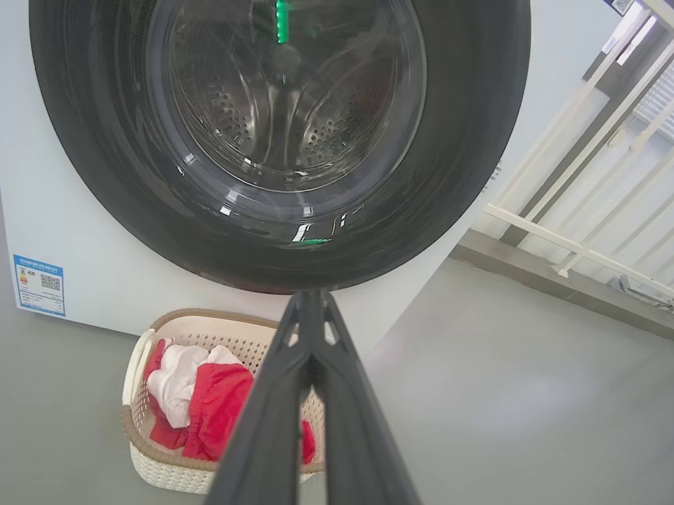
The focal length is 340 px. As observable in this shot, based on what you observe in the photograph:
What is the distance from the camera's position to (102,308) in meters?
0.510

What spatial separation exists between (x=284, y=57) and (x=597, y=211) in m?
1.866

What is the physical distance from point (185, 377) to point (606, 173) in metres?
1.882

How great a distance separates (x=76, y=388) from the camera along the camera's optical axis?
0.462 m

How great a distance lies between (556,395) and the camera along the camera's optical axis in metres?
1.027

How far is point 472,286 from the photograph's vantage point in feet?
4.571

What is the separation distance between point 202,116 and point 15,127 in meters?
0.204

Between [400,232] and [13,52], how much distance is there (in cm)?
45.8

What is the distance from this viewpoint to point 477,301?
1299 millimetres

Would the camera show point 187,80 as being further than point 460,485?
No

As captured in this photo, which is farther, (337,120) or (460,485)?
(460,485)

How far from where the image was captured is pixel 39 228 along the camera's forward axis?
42.1 cm

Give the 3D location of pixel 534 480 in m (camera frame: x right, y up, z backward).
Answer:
(0.426, -0.490, -0.722)

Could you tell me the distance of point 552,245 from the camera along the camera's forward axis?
1862 millimetres

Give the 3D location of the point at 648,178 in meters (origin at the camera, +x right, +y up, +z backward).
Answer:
(1.394, 0.332, -1.592)

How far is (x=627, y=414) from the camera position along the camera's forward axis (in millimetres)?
1121

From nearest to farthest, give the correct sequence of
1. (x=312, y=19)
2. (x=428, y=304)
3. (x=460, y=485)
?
(x=312, y=19), (x=460, y=485), (x=428, y=304)
